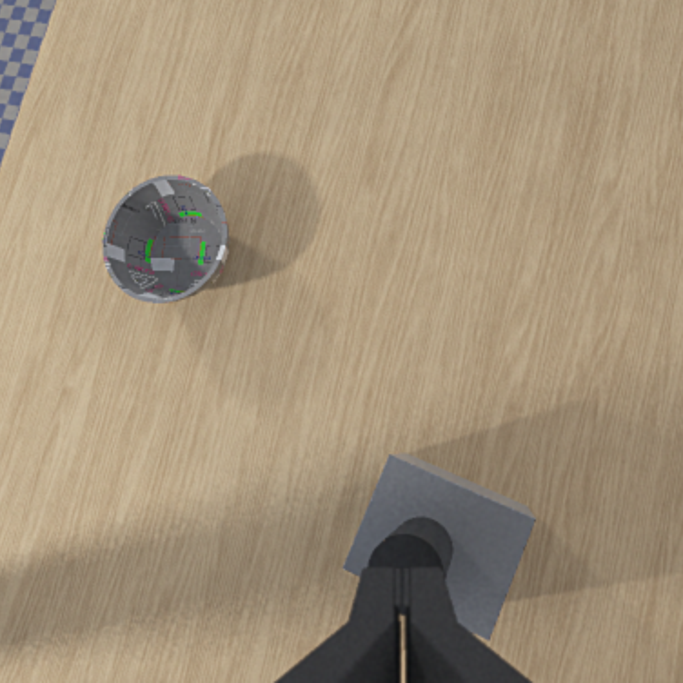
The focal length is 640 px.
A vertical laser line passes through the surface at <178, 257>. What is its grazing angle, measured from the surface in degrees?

~90 deg

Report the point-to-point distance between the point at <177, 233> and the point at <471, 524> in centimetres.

~27 centimetres

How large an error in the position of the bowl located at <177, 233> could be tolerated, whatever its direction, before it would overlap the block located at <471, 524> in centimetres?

~16 centimetres

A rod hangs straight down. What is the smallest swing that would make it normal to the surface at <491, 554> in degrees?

~0 deg

